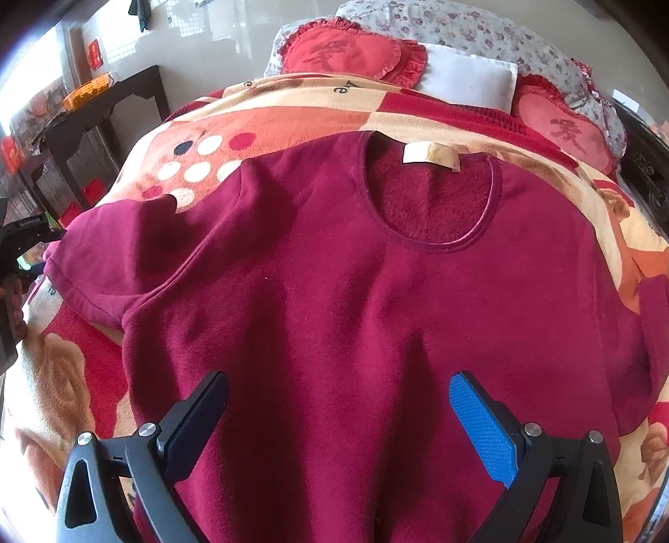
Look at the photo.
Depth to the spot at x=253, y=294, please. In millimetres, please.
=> 161 mm
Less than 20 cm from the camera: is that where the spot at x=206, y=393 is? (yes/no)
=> yes
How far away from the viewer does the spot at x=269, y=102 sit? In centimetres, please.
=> 29.9 cm
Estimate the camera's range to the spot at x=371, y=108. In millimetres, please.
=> 279 mm
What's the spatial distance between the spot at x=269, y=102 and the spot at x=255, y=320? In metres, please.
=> 0.306 m
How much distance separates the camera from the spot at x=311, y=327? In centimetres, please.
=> 15.2 cm
